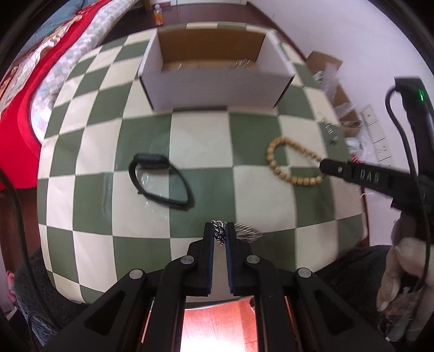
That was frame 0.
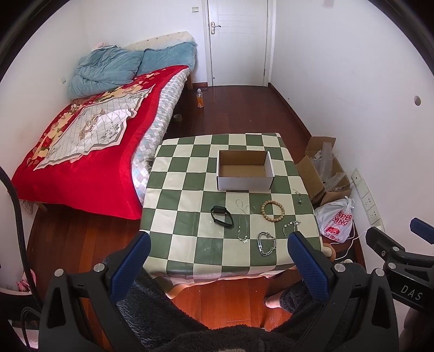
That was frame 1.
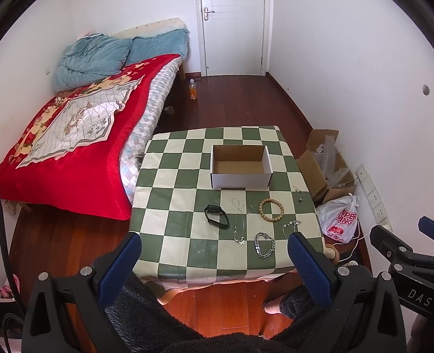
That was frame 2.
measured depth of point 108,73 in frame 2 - 1.38 m.
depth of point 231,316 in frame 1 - 0.63 m.
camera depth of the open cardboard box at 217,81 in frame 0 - 0.17 m.
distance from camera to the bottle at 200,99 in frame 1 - 1.72 m.
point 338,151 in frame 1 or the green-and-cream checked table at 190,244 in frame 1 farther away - Point 338,151 in frame 1.
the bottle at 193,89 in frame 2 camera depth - 1.73 m.
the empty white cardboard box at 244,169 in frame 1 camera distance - 0.60 m.
